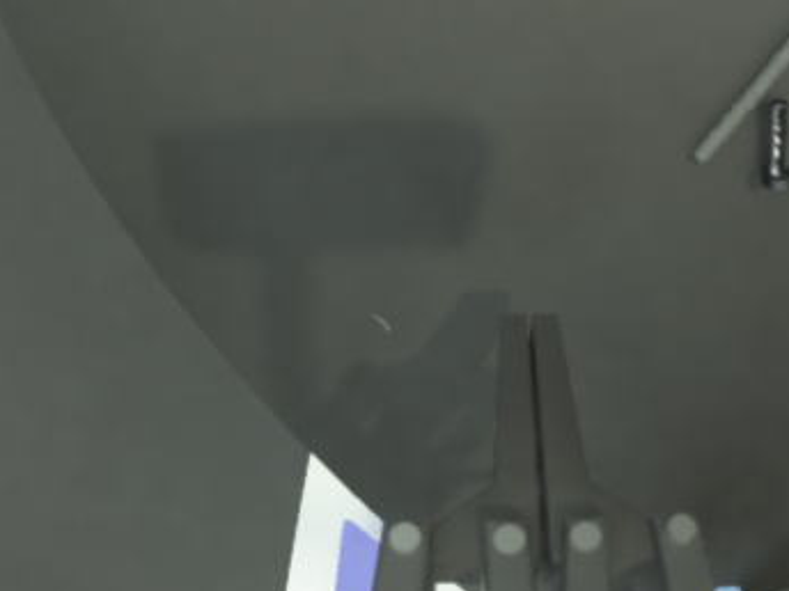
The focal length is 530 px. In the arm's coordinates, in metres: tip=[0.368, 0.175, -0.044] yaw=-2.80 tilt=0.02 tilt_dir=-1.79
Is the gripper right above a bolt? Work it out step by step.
Bolt: pixel (776, 161)
Going straight down, the gripper lands at: (519, 261)
Gap right in the picture ≈ 0.056 m
Gap up in the picture ≈ 0.033 m
Picture right, in the arm's axes = (cos(yaw), sin(yaw)) = (cos(-2.80), sin(-2.80)) = (-0.942, -0.335)
Picture up, in the arm's axes = (-sin(yaw), cos(yaw)) = (0.335, -0.942)
Move = gap right × picture right + gap up × picture up = 0.056 × (-0.942, -0.335) + 0.033 × (0.335, -0.942) = (-0.042, -0.050) m
Goal = tip + move = (0.368, 0.175) + (-0.042, -0.050) = (0.326, 0.125) m
Distance to move = √((-0.042)² + (-0.050)²) = 0.065 m
Lined up (within 0.02 m)? 0.065 ≥ 0.02, so no
